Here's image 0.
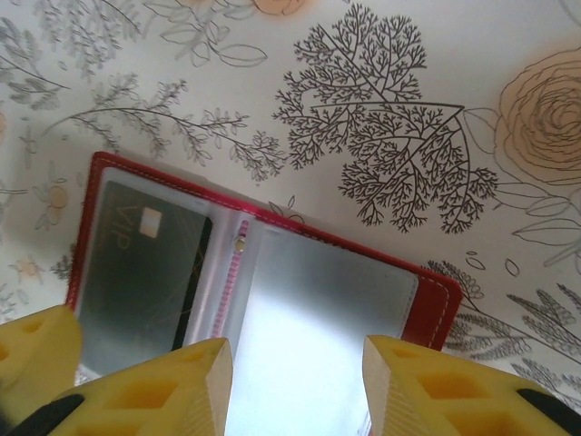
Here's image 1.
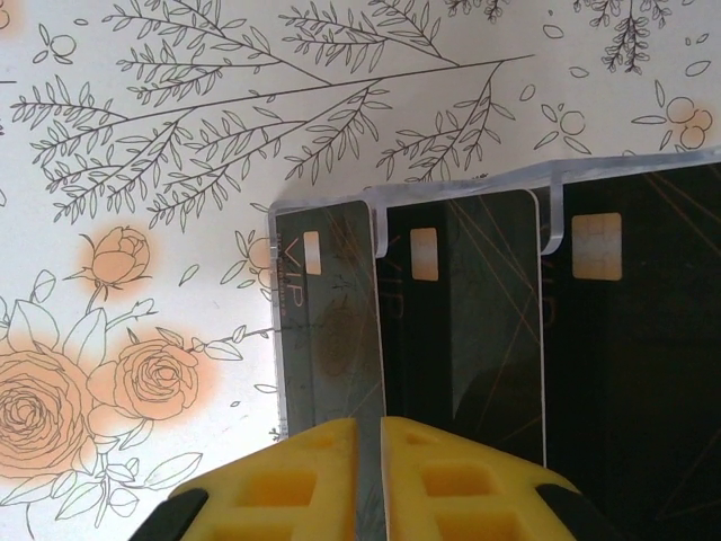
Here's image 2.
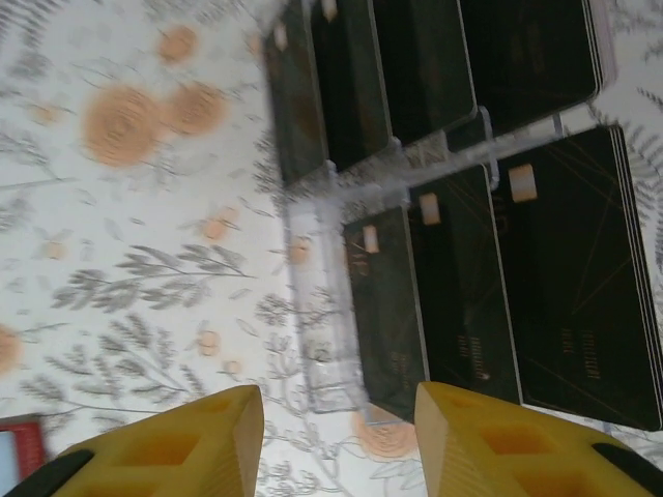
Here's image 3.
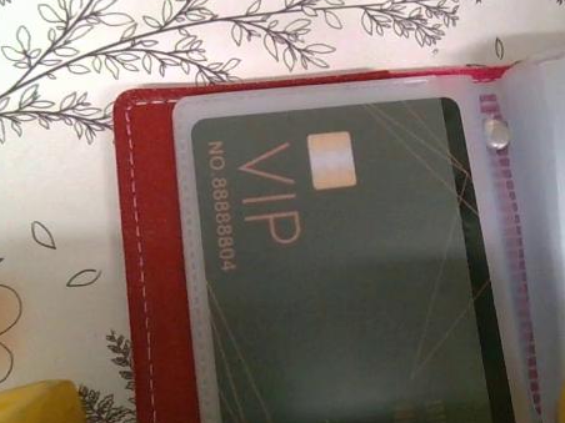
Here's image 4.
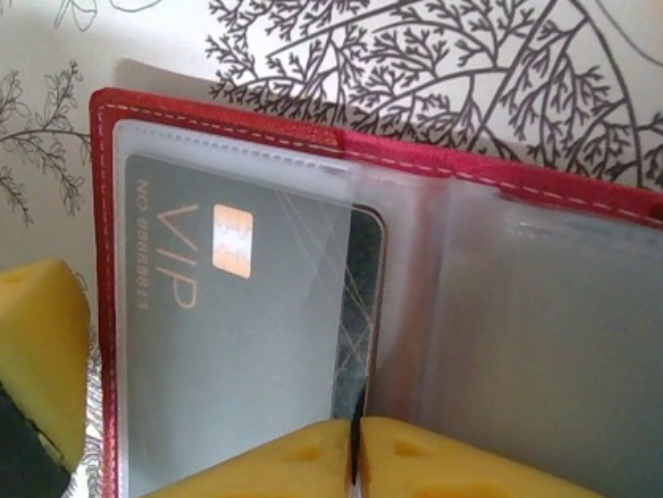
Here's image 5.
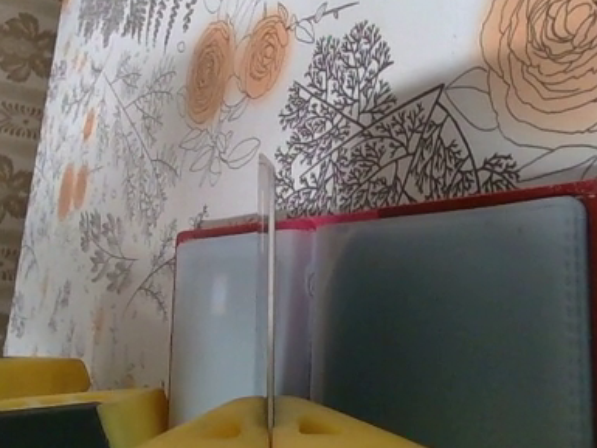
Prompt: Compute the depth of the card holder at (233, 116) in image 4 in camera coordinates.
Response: Somewhere near 4.1 inches.

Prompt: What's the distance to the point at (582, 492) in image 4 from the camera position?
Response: About 2.7 inches.

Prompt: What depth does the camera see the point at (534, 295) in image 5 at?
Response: 3.3 inches from the camera.

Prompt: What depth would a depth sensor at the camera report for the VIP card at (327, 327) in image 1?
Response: Approximately 4.7 inches.

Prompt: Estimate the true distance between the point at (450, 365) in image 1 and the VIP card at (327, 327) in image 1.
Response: Around 1.6 inches.

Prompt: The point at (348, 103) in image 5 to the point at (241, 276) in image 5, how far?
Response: Estimated: 2.0 inches.

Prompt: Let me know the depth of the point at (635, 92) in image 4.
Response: The depth is 2.7 inches.

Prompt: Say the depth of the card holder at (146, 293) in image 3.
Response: That's 3.7 inches.

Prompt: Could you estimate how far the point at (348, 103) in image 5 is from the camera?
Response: 5.7 inches.

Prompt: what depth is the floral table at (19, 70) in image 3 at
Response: About 4.2 inches from the camera.

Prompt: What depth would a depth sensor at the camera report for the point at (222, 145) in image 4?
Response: About 4.2 inches.

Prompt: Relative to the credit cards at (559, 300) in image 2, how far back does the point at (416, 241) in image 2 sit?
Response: It's 1.3 inches farther away.

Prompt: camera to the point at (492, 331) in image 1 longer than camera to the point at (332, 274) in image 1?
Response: nope

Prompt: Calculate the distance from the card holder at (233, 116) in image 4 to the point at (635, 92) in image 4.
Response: It comes to 2.5 inches.

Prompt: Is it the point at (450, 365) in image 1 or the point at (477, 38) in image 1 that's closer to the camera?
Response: The point at (450, 365) in image 1 is the nearer one.

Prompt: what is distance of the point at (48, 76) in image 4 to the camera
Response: Looks like 5.5 inches.

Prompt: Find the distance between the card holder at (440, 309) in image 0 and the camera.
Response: Roughly 4.6 inches from the viewpoint.

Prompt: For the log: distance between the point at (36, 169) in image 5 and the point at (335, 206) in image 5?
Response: Just about 16.9 inches.

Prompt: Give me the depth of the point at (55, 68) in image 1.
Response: 5.1 inches or so.

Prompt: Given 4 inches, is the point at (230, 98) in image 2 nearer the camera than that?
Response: nope

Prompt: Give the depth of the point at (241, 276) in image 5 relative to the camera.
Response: I'd estimate 5.9 inches.

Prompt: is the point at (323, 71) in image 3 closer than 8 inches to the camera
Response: yep

